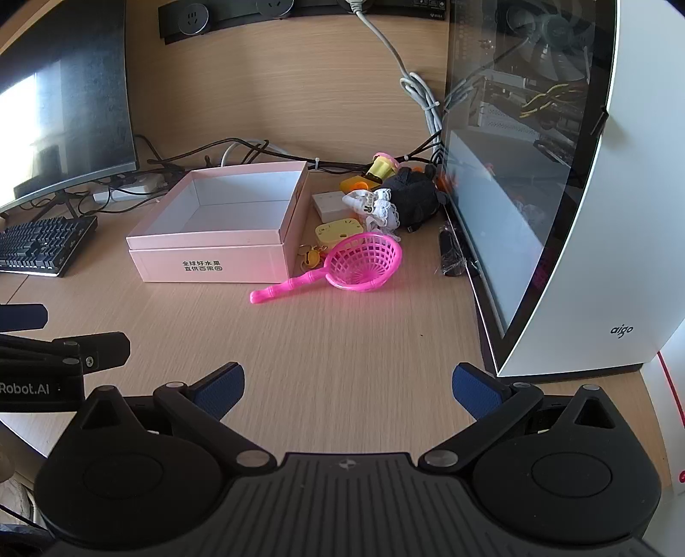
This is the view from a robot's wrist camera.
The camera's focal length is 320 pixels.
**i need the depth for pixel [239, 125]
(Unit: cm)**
About 51.4 cm from the camera.

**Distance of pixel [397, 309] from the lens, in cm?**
Estimated at 31.6 cm.

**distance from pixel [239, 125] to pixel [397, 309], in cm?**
Roughly 45.4 cm in a straight line.

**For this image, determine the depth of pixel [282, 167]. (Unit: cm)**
Depth: 44.7 cm.

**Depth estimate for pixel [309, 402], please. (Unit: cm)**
24.2 cm.

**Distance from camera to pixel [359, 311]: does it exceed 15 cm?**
yes

